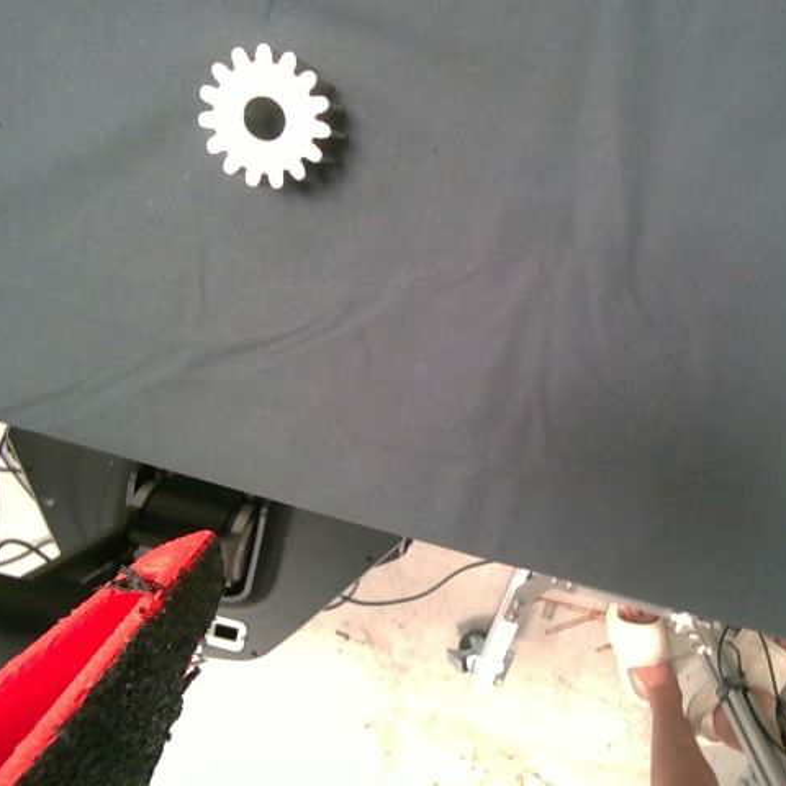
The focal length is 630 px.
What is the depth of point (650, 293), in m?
0.30
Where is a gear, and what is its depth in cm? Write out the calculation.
Position in the image: (264, 115)
Edges: (256, 50), (271, 186)
Span in the image = √((271 − 256)² + (186 − 50)²) = 137 px
True span ≈ 5.2 cm
Depth = focal length × true span / span in the image = 630 × 5.2 / 137 = 23.9 cm
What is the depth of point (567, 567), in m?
0.33
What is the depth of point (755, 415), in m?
0.32
